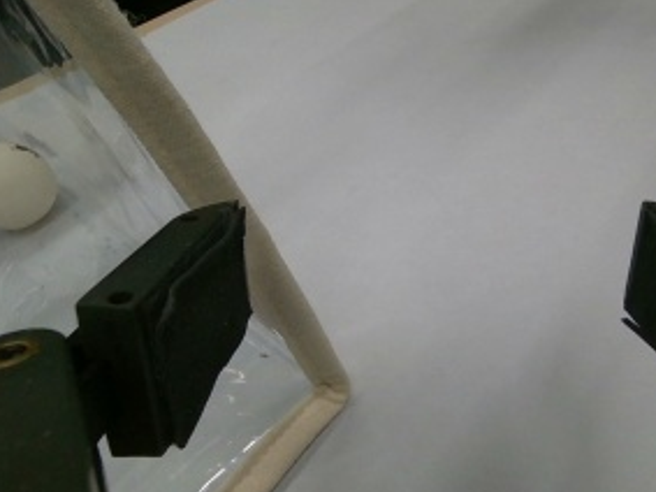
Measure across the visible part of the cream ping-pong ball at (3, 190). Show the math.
Actual size ≈ 4.0 cm
Edges: (3, 142), (3, 228)
Size in the image = 228 - 142 = 86 px
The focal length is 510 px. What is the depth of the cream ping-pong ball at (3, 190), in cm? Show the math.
Depth = focal length · actual size / size in the image = 510 · 4.0 / 86 = 23.7 cm
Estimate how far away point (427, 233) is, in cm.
20.0
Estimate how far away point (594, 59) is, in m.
0.28
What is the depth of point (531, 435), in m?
0.14
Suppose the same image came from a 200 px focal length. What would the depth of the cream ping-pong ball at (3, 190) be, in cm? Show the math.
Depth = focal length · actual size / size in the image = 200 · 4.0 / 86 = 9.3 cm
